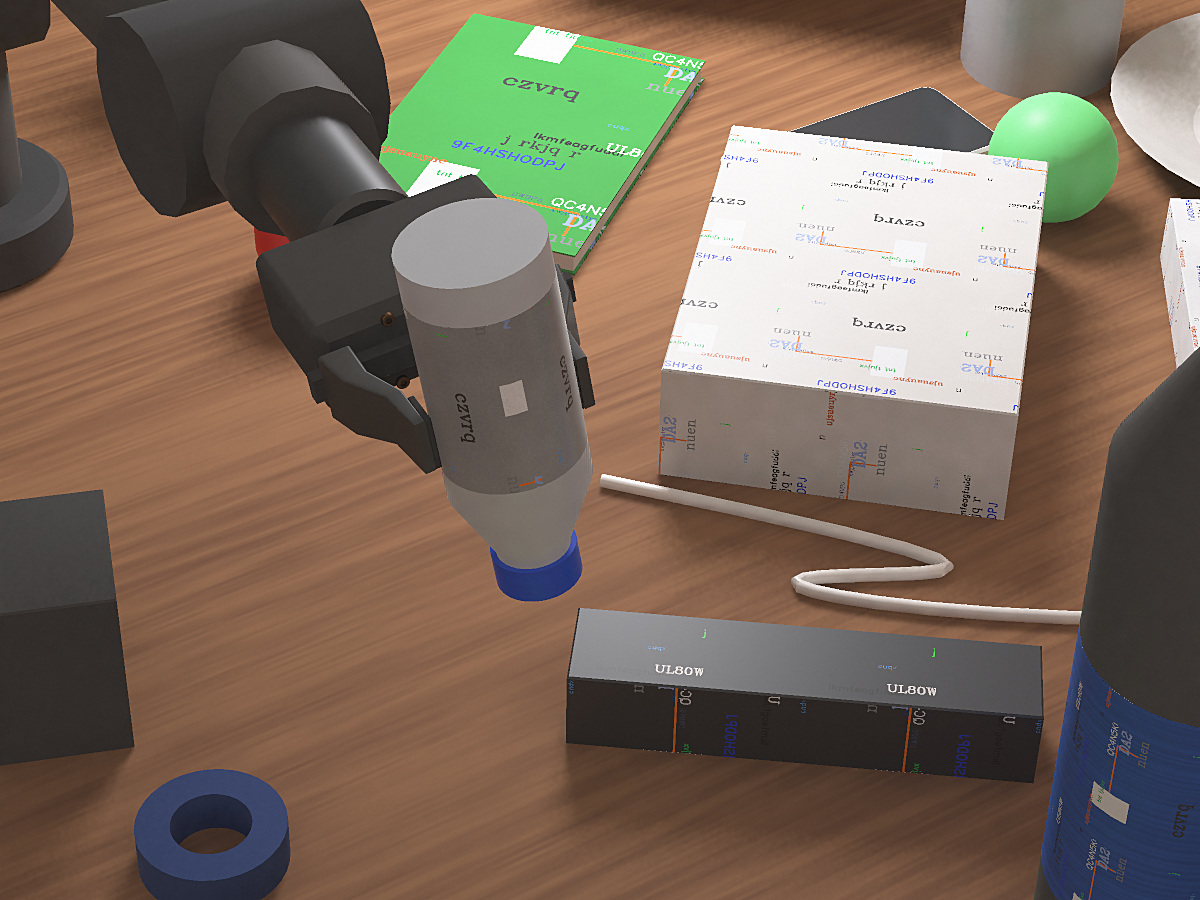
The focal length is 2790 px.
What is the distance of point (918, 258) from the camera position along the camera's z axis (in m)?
1.320

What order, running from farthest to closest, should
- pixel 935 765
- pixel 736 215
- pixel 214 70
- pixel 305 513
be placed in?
pixel 736 215
pixel 305 513
pixel 935 765
pixel 214 70

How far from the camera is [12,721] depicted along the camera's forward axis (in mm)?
1121

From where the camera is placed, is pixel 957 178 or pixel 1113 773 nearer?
pixel 1113 773

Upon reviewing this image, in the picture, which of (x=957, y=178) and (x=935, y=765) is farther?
(x=957, y=178)

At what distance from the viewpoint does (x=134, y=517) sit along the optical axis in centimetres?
125.8

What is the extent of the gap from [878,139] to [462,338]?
673mm

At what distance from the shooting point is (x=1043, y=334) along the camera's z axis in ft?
4.522

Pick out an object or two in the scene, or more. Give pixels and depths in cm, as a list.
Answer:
- box [805, 695]: 112.0 cm
- book [540, 123]: 149.9 cm

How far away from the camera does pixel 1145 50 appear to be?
155.5cm

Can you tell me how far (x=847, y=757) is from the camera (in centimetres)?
113.8

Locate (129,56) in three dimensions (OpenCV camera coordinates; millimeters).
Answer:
(-182, -152, 1082)

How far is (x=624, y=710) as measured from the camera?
1134 mm

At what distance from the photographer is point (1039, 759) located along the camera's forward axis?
1.148 metres

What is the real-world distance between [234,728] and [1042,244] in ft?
1.716

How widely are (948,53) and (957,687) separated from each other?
0.565 meters

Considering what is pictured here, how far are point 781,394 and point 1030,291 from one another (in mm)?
140

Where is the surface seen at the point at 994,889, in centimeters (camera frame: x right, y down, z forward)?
(15.4, 17.2, 109.2)
